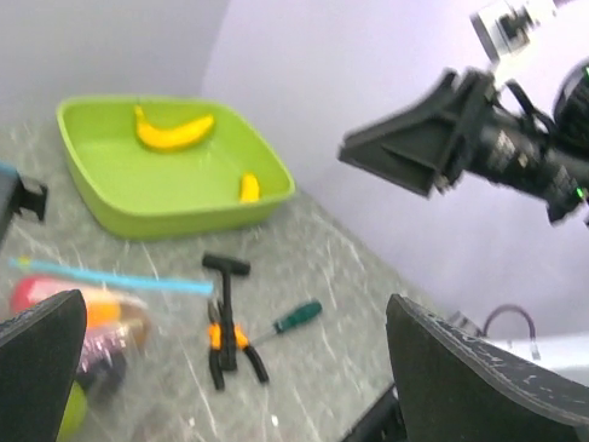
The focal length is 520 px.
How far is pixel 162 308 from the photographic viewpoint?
0.69 m

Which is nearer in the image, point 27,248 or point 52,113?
point 27,248

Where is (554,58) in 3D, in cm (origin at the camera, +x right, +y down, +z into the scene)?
(35.1, -21.9, 74.1)

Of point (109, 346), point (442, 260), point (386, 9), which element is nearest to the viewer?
point (109, 346)

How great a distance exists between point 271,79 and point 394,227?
370mm

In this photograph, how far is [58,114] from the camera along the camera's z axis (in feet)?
2.52

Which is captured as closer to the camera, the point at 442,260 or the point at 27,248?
the point at 27,248

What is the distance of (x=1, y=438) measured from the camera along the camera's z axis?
96mm

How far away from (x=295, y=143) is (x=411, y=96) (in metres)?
0.25

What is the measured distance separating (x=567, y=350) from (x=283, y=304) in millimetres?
374

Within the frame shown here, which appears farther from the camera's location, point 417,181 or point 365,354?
point 365,354

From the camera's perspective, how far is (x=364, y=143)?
0.42 meters

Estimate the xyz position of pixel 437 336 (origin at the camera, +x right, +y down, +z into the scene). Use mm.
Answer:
(30, 24, 111)

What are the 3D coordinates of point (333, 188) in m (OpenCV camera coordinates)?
(0.072, -0.062, 1.016)

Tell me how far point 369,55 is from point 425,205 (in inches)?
10.62

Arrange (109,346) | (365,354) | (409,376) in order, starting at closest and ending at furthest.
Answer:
(409,376) < (109,346) < (365,354)

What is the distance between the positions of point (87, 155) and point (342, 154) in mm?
561

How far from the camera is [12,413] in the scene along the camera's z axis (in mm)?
100

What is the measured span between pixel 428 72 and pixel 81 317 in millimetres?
798

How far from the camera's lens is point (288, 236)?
0.91m

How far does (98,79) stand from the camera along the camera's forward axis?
90.7cm

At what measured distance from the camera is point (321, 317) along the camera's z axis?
797 mm

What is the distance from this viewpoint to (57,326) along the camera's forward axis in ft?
0.41
